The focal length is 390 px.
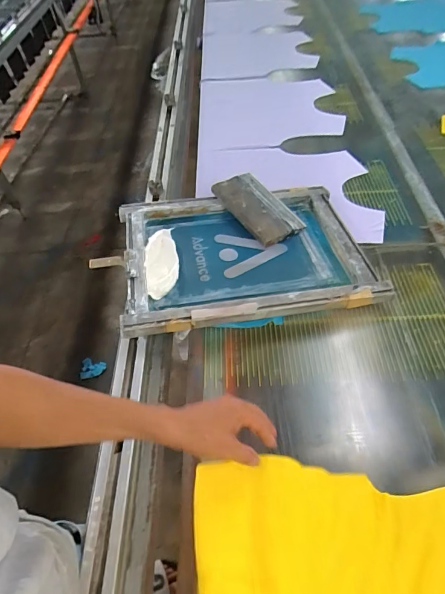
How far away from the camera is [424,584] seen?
0.492 m

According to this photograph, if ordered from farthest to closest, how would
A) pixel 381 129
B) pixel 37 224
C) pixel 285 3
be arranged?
pixel 37 224 > pixel 285 3 > pixel 381 129

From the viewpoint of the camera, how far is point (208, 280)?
0.806 meters

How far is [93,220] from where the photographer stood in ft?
6.748

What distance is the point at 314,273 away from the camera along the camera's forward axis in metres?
0.813

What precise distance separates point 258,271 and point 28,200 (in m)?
1.758

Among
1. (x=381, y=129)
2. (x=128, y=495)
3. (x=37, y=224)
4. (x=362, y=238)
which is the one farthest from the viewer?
(x=37, y=224)

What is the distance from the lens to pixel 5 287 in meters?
1.848

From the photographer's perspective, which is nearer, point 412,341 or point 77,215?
point 412,341

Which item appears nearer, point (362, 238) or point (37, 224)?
point (362, 238)

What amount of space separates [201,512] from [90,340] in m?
1.411

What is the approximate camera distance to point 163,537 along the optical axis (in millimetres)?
1207

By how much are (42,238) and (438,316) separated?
5.921 ft

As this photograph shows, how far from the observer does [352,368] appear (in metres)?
0.705

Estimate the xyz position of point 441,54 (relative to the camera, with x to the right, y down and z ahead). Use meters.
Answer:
(0.746, -0.828, 1.338)

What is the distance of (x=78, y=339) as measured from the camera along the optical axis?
1782 millimetres

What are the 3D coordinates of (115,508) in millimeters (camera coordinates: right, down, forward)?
(-157, 309, 569)

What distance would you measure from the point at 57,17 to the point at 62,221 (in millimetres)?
1029

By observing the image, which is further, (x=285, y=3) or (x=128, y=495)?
(x=285, y=3)

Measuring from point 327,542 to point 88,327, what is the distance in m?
1.500

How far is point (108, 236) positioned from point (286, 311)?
55.56 inches

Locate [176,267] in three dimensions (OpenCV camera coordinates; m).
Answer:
(-0.095, -0.062, 0.813)

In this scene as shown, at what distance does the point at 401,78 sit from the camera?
4.490 feet
